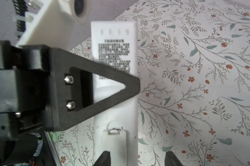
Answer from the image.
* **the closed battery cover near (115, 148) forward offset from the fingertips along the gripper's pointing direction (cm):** 1.6
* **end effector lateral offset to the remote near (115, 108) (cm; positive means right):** -2.2
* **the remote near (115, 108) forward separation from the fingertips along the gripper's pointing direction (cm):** 3.5
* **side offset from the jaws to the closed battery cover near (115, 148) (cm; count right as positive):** -2.2
